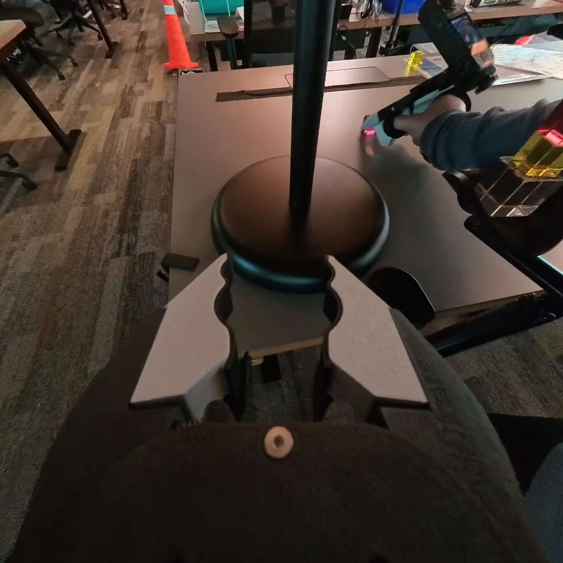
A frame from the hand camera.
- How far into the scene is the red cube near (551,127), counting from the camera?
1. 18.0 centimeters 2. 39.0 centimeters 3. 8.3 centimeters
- 1. 18.0 centimeters
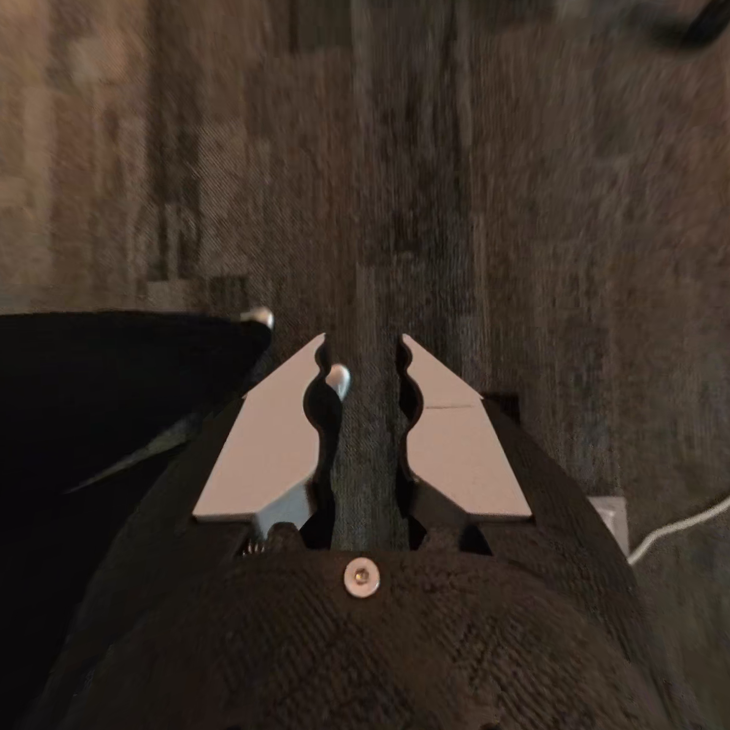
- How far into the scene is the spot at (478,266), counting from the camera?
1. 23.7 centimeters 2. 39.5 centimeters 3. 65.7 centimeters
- 3. 65.7 centimeters
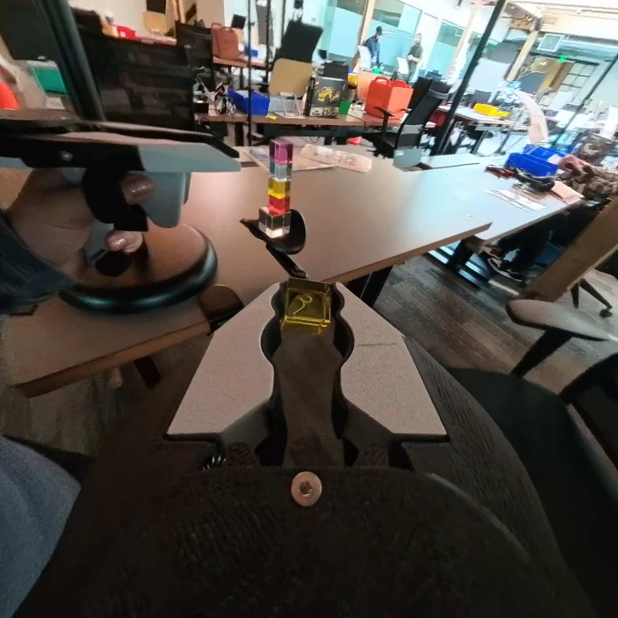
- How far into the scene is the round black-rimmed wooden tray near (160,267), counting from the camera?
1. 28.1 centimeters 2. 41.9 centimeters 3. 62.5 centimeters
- 2. 41.9 centimeters
